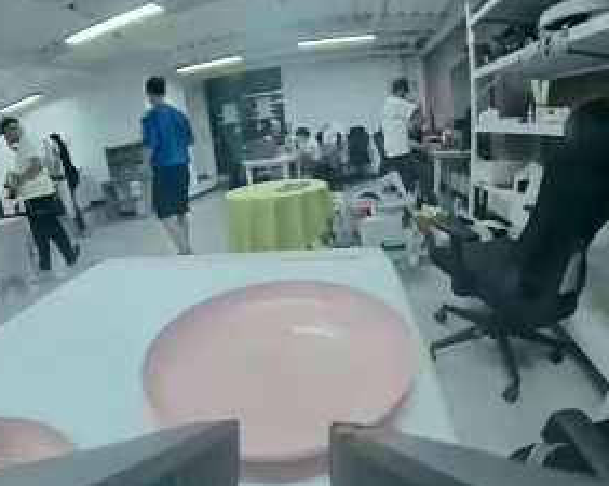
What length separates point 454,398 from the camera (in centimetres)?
121.9

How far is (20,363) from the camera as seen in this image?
0.308 metres

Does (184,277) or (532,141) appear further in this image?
(532,141)

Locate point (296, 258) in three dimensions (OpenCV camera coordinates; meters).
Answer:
(-0.013, 0.027, 0.587)

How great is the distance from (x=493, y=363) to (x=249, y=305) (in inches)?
57.03

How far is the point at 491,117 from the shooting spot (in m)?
2.272

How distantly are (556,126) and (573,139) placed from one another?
838 millimetres

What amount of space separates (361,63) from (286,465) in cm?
621.6

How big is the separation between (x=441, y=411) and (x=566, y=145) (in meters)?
0.924

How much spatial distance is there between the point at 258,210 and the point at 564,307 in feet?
4.692

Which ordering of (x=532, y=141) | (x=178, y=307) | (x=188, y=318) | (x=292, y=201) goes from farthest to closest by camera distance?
1. (x=532, y=141)
2. (x=292, y=201)
3. (x=178, y=307)
4. (x=188, y=318)

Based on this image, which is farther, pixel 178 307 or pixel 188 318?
pixel 178 307

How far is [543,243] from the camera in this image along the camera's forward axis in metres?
0.945

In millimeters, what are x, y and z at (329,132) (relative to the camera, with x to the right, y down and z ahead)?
(446, -1930, 5589)

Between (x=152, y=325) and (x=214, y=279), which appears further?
(x=214, y=279)

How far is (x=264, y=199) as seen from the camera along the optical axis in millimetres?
1654

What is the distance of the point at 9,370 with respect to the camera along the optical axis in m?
0.294

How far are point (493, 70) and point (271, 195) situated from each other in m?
1.761

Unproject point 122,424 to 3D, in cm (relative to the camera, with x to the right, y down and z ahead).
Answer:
(-15.7, 15.7, 23.3)

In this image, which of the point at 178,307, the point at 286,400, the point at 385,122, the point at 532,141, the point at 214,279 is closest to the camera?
the point at 286,400

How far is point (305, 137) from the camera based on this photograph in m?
5.468

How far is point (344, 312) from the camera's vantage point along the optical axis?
38.0 centimetres

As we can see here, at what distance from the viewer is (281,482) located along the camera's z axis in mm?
188
